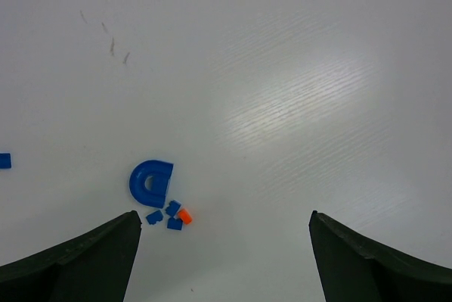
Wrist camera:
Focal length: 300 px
Q: which way do i move the gripper sideways to line up with the small orange lego at (x=184, y=216)?
A: left
Q: What direction should the gripper shift laterally to get farther from the blue lego at (x=1, y=159)?
A: right
Q: Does moving the gripper forward 4 centimetres result in the fingertips passing the small orange lego at (x=184, y=216)? Reply YES or NO.
A: NO.
Q: The blue lego at (x=1, y=159) won't move. To reach it, does the small orange lego at (x=184, y=216) go up or down in the image?
A: up
